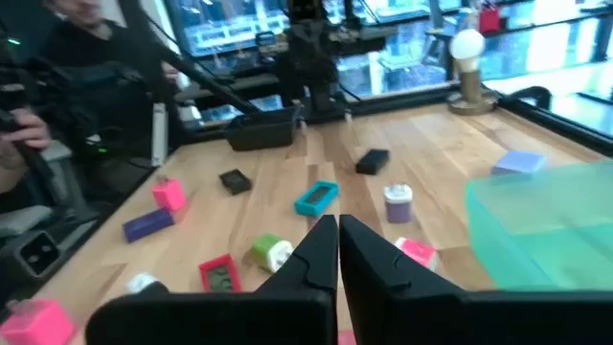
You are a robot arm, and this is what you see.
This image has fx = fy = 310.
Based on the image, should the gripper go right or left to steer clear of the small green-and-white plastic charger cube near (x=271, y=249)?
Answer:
right
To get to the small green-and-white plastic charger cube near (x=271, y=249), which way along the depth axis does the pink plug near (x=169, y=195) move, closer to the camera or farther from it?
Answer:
closer
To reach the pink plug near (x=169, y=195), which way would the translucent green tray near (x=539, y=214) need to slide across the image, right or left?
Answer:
left
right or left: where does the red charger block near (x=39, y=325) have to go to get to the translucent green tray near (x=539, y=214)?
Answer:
right
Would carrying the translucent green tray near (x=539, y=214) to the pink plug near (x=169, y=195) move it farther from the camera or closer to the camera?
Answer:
farther
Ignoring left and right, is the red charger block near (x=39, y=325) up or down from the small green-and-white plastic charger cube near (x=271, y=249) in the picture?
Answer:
down
